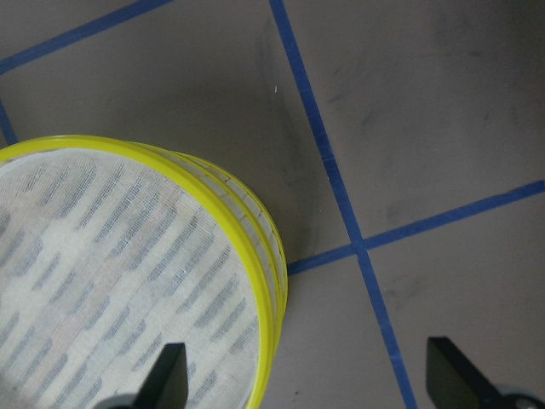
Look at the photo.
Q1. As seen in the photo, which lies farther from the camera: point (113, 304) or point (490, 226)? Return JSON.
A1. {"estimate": "point (490, 226)"}

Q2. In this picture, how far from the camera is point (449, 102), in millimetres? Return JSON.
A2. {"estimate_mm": 306}

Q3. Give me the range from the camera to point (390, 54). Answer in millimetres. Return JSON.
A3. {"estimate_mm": 303}

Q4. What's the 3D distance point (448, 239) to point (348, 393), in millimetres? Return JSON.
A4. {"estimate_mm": 161}

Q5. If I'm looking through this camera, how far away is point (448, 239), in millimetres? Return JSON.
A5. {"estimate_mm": 322}

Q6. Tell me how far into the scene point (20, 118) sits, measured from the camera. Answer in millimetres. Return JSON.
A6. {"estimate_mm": 324}

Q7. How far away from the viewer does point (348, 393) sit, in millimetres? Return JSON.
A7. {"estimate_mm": 347}

